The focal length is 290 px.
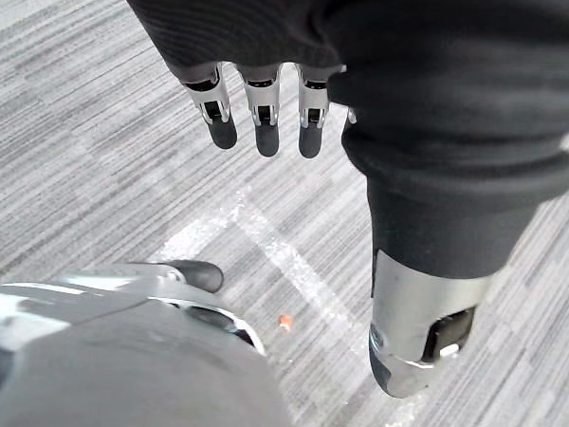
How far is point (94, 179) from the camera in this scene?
51.8 cm

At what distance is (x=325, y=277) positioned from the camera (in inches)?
22.13

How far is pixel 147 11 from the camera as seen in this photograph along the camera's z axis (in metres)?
0.078

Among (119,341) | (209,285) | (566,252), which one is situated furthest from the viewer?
(566,252)

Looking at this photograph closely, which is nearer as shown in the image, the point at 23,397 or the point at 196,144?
the point at 23,397

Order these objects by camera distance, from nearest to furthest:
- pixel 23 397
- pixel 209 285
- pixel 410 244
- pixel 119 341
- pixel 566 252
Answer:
pixel 410 244 → pixel 23 397 → pixel 119 341 → pixel 209 285 → pixel 566 252

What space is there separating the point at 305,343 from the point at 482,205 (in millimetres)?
539

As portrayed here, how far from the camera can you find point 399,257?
0.068 meters

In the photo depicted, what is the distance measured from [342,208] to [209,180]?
0.276 metres

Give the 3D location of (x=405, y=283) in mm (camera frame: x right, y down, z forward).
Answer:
(30, 18, 70)

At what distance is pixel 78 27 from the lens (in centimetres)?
57.8

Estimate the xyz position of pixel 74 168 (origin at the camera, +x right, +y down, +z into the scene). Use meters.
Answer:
(-0.365, -0.078, 0.519)

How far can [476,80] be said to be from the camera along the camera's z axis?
0.043 metres

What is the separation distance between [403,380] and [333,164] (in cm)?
55.9

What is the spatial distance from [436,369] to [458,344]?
12 mm

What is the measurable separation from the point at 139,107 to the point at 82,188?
182 mm

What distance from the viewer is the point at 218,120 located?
169mm

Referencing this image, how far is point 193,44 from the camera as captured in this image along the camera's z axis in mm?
87

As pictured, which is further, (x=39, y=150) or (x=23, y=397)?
(x=39, y=150)

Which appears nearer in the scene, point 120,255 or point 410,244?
point 410,244

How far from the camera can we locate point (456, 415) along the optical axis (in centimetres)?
58.4

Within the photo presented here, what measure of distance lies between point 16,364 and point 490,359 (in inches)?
31.65

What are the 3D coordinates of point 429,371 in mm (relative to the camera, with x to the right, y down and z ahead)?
(45, 49, 85)
